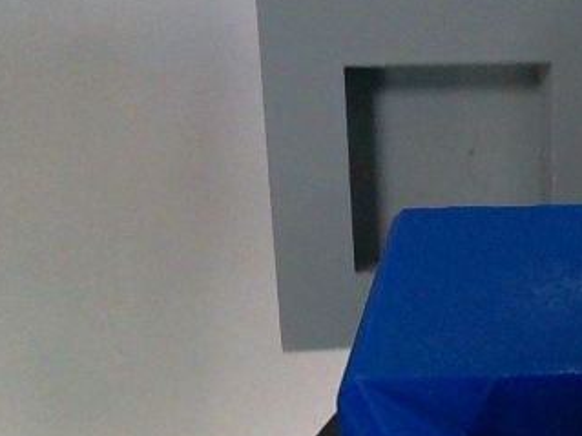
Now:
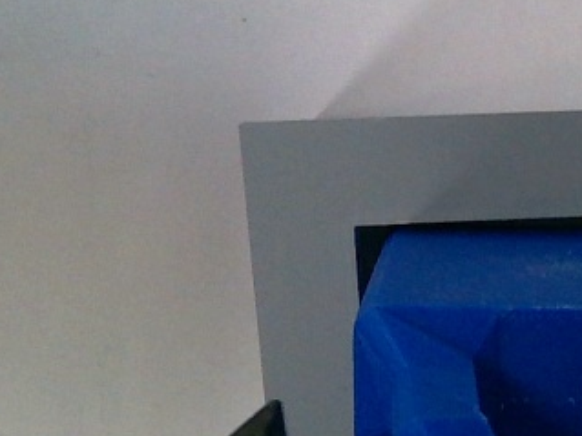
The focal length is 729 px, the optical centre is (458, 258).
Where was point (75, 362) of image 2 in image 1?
[77, 251]
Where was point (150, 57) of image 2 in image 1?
out of view
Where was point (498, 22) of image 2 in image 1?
out of view
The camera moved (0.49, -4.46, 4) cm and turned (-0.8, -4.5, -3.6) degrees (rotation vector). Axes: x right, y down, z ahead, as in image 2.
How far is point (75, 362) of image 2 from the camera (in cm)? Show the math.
Same point in image 1: (77, 251)
Lens distortion: small
Corrected for the turn = (77, 251) rotated by (0.8, 4.5, 3.6) degrees = (148, 220)
Disparity in y = 220 - 362 = -142 px
Pixels from centre = 220 - 258 = -38 px
Depth = (focal length * move down - pixels from centre * move ahead) / disparity = (729 * (-4.46) - (-38) * 4) / (-142) = (-3251.34 - (-152)) / (-142) = -3099.34 / (-142) = 21.8 cm
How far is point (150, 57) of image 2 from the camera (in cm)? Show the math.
Same point in image 1: out of view, so can't triangulate
Depth by eye ~ 20.6 cm
